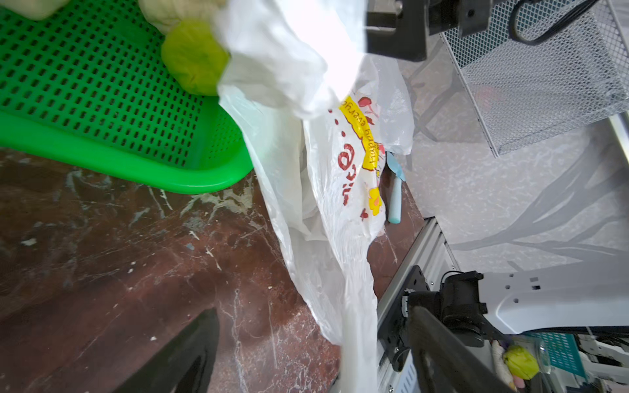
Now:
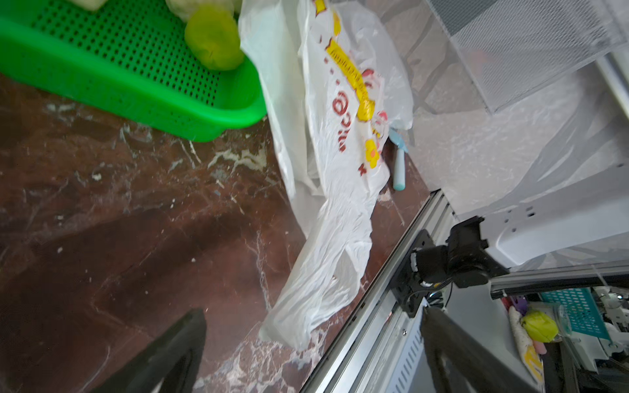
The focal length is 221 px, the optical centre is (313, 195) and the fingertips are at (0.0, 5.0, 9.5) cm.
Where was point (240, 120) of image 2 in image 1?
[218, 184]
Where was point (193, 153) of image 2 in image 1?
[163, 198]
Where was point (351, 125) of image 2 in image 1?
[356, 176]
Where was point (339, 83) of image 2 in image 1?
[345, 134]
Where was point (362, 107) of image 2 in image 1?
[368, 156]
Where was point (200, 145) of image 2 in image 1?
[173, 194]
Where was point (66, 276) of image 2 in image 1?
out of view
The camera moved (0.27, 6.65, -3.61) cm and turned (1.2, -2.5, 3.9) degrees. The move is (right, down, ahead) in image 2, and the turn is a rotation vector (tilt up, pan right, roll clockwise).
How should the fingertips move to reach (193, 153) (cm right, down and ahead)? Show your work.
In image 1: (163, 198)
Lens distortion: small
With the camera's turn undone = (163, 198) rotated by (-1.2, 2.5, -3.9) degrees = (177, 212)
Shift in y = 212 − 153 = 59 px
Pixels from centre = 212 − 195 = 17 px
Depth = (focal length × move down − pixels from centre × move ahead) ÷ shift = (221 × 6.65 − 17 × (-3.61)) ÷ 59 = (1469.65 − (-61.37)) ÷ 59 = 1531.02 ÷ 59 = 25.9 cm
Right of the camera ≈ -14.1 cm
Down from the camera ≈ -4.6 cm
Offset = (right, down, depth) − fingertips = (-14.1, -4.6, 25.9) − (0.0, 5.0, 9.5) = (-14.1, -9.6, 16.4) cm
Would the fingertips close on that exact spot? no
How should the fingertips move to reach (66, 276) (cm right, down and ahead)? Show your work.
In image 1: out of view, so can't triangulate
Estimated depth ≈ 17.6 cm
Right of the camera ≈ -19.8 cm
Down from the camera ≈ 6.1 cm
Offset = (right, down, depth) − fingertips = (-19.8, 6.1, 17.6) − (0.0, 5.0, 9.5) = (-19.8, 1.1, 8.1) cm
Would the fingertips close on that exact spot? no
